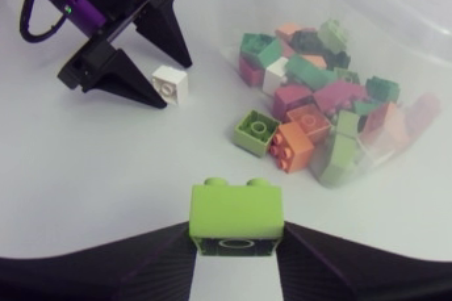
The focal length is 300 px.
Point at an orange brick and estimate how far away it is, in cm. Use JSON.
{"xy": [292, 146], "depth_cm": 24.6}
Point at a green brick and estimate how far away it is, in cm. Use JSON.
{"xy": [256, 126], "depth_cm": 27.3}
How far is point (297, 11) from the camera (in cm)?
20.0
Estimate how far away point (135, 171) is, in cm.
25.1
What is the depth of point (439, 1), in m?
0.23
